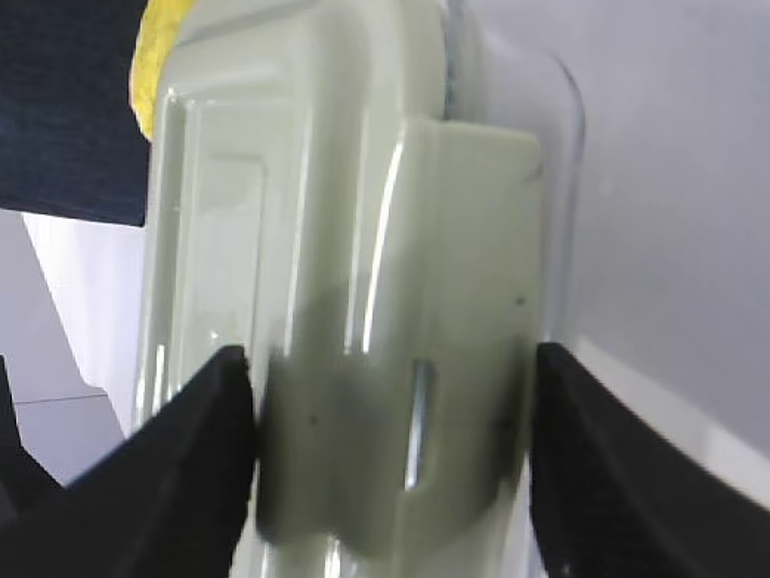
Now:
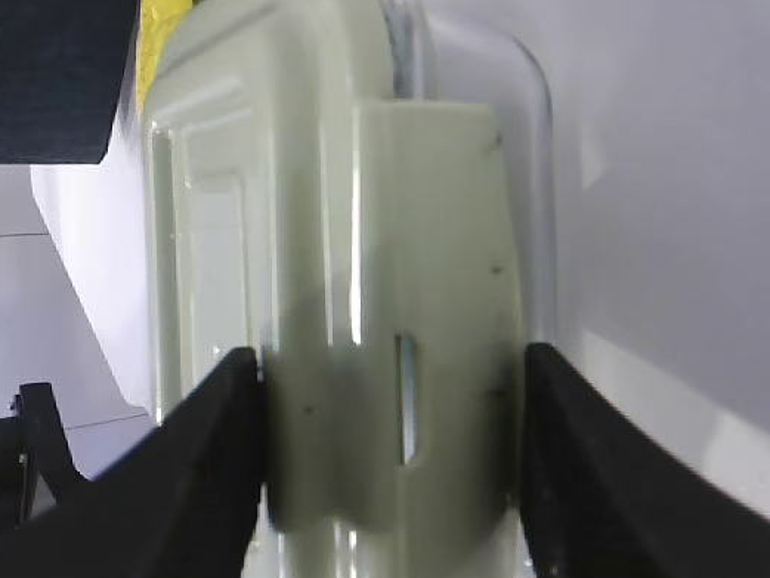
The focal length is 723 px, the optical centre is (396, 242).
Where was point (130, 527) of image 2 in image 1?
on the gripper
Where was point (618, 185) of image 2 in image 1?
[638, 204]
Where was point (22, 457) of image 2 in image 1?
out of view
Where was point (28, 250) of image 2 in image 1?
out of view
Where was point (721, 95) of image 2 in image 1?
[754, 125]
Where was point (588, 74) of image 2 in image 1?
[619, 92]
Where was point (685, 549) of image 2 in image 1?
on the gripper
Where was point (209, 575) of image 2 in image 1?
on the gripper
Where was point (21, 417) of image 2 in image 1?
out of view
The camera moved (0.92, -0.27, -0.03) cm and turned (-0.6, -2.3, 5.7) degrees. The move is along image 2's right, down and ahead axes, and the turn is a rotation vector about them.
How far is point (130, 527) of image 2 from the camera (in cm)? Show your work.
In image 1: it moves with the camera, so can't triangulate
Depth ~ 7.0 cm
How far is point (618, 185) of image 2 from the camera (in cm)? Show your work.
In image 1: (638, 204)
Lens distortion: small
With the camera's turn undone = (638, 204) rotated by (0.6, 2.3, -5.7) degrees = (665, 170)
Disparity in x = 665 - 618 = 47 px
Pixels from centre = 665 - 396 = 269 px
Depth = (focal length * move right - pixels from centre * move ahead) / disparity = (723 * 0.92 - 269 * (-0.03)) / 47 = (665.16 - (-8.07)) / 47 = 673.23 / 47 = 14.3 cm
